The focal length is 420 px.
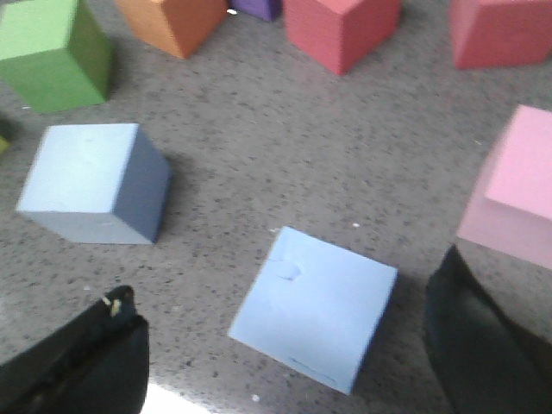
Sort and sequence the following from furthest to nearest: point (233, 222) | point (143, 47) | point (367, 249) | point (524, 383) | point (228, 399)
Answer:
1. point (143, 47)
2. point (233, 222)
3. point (367, 249)
4. point (228, 399)
5. point (524, 383)

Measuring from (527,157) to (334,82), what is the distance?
155mm

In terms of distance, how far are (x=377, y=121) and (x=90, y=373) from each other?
0.852 ft

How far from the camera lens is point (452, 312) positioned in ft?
0.323

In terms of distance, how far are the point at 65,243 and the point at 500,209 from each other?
0.906 ft

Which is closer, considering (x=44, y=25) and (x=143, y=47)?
(x=44, y=25)

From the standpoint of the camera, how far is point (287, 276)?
20.6 cm

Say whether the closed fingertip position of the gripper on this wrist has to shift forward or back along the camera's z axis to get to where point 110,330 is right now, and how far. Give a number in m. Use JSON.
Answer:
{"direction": "back", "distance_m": 0.019}

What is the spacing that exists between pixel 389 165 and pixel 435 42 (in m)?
0.113

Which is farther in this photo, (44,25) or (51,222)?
(44,25)

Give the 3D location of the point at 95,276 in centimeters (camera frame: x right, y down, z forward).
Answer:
(-12.0, 5.3, 28.8)

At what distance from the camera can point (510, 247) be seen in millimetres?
242

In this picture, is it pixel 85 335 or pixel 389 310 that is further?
pixel 389 310

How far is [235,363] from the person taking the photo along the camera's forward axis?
0.249 meters

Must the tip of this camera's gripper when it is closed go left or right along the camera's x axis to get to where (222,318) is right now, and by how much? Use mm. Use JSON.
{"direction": "left", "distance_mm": 34}

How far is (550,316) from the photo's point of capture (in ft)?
0.767

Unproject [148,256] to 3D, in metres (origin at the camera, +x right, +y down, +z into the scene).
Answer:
(-0.084, 0.040, 0.288)

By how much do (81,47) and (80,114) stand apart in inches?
2.14

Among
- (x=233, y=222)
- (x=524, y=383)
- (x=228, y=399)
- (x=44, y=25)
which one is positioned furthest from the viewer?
(x=44, y=25)

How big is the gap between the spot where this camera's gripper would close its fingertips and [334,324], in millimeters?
84

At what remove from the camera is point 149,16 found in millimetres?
329

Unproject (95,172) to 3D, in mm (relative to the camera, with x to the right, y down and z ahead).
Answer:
(-105, -14, 252)

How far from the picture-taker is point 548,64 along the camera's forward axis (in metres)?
0.303

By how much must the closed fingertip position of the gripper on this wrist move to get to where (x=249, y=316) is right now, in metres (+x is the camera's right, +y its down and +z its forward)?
(-0.014, 0.025, 0.084)

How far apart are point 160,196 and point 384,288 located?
17.1cm

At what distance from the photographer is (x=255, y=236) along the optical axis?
11.07 inches

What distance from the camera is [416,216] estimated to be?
269 millimetres
